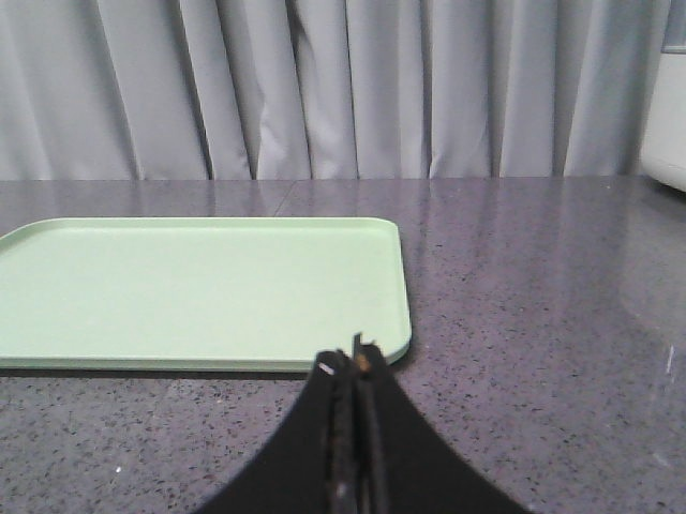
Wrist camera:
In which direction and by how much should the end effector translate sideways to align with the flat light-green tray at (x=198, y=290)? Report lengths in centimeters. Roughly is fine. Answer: Left: 11cm.
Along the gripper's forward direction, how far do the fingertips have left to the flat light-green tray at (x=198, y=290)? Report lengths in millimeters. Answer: 270mm.
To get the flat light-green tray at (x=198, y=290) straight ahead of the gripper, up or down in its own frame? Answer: Down.
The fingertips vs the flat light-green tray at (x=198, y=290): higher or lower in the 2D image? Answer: Lower.
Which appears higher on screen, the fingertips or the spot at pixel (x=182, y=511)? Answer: The fingertips.
